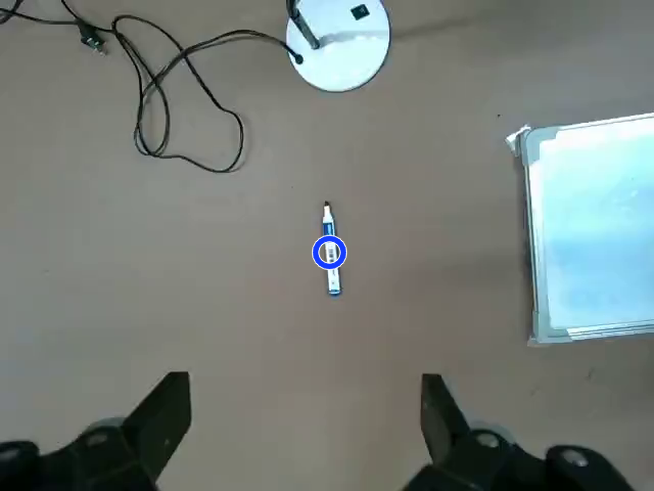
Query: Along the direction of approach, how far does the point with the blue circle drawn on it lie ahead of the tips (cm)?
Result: Approximately 41.9 cm
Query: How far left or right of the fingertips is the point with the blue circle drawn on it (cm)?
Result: Right 0.2 cm
